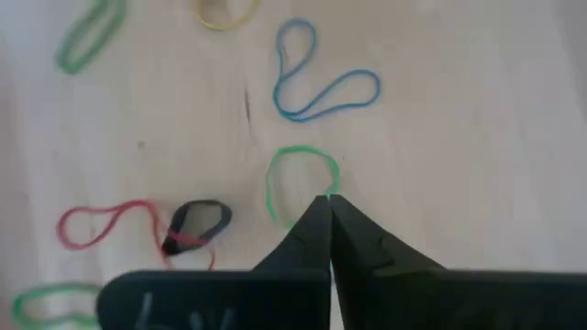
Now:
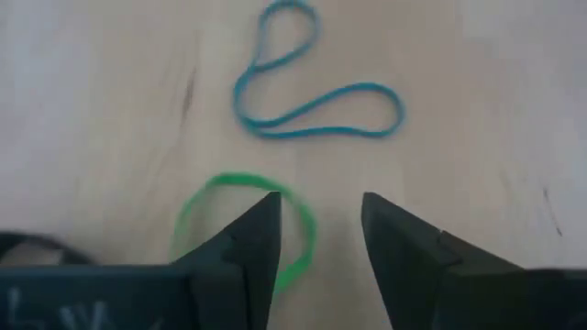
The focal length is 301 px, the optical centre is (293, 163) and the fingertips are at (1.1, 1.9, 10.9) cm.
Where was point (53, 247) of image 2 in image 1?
[213, 204]
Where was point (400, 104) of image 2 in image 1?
[378, 80]
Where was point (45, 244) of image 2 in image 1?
[207, 205]
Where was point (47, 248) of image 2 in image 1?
[209, 205]
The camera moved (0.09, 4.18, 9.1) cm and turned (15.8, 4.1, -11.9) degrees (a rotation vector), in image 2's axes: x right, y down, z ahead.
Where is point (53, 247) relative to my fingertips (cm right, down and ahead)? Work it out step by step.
In image 1: (213, 204)
Lens distortion: small
With the camera's turn undone = (213, 204) rotated by (-15.8, -4.1, 11.9) degrees = (166, 273)
Shift in x = 166 − 53 = 113 px
Pixels from centre = 166 − 293 = -127 px
Depth = (focal length × move right − pixels from centre × move ahead) ÷ shift = (301 × 0.09 − (-127) × 9.1) ÷ 113 = (27.09 − (-1155.7)) ÷ 113 = 1182.79 ÷ 113 = 10.5 cm
Right of the camera = (x − centre x) × depth ÷ focal length = (53 − 293) × 10.5 ÷ 301 = -8.4 cm
Down from the camera = (y − centre y) × depth ÷ focal length = (247 − 163) × 10.5 ÷ 301 = 2.9 cm
Offset = (right, down, depth) − fingertips = (-8.4, 2.9, 10.5) − (1.1, 1.9, 10.9) = (-9.5, 1.0, -0.4) cm
If I closed now, would that point be between the fingertips? no
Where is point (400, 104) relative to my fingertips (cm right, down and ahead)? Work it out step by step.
In image 1: (378, 80)
Lens distortion: small
With the camera's turn undone = (378, 80) rotated by (-15.8, -4.1, 11.9) degrees = (359, 181)
Shift in y = 181 − 104 = 77 px
Pixels from centre = 181 − 163 = 18 px
Depth = (focal length × move down − pixels from centre × move ahead) ÷ shift = (301 × 4.18 − 18 × 9.1) ÷ 77 = (1258.18 − 163.8) ÷ 77 = 1094.38 ÷ 77 = 14.2 cm
Right of the camera = (x − centre x) × depth ÷ focal length = (400 − 293) × 14.2 ÷ 301 = 5.0 cm
Down from the camera = (y − centre y) × depth ÷ focal length = (104 − 163) × 14.2 ÷ 301 = -2.8 cm
Offset = (right, down, depth) − fingertips = (5.0, -2.8, 14.2) − (1.1, 1.9, 10.9) = (3.9, -4.7, 3.3) cm
If I closed now, would that point be between the fingertips? no
